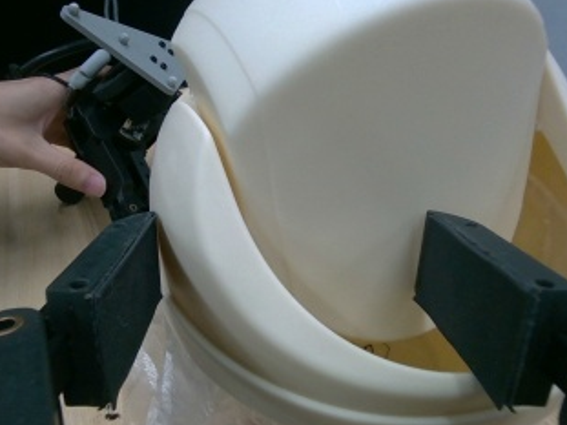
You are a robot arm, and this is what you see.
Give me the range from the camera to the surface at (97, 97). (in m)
About 0.244 m.
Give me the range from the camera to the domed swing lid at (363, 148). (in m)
About 0.099 m.
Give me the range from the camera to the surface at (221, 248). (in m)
About 0.089 m.
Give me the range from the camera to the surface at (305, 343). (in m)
About 0.082 m.
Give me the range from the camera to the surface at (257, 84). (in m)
About 0.089 m.
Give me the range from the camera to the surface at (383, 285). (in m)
About 0.099 m.
